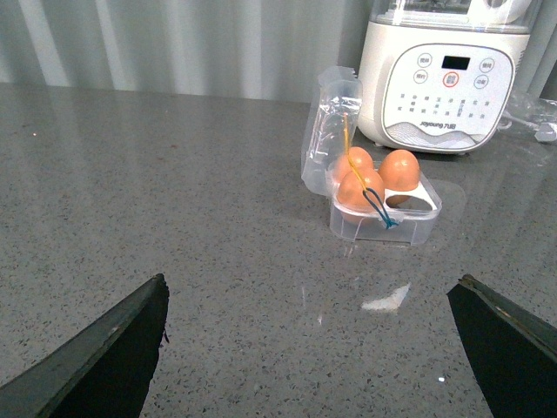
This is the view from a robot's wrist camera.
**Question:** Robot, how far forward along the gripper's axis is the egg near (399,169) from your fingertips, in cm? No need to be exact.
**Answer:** 24

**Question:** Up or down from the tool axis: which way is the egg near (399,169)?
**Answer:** down

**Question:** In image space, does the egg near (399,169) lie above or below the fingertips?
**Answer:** above

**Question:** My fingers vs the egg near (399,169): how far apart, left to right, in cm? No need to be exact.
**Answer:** right by 11

